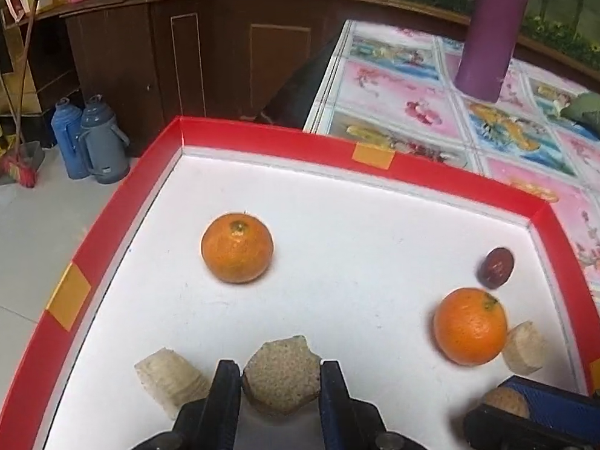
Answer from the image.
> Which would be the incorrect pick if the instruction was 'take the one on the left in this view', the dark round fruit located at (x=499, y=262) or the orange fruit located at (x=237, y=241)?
the dark round fruit
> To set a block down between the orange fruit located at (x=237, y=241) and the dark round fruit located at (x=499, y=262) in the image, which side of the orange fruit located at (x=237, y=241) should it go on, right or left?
right
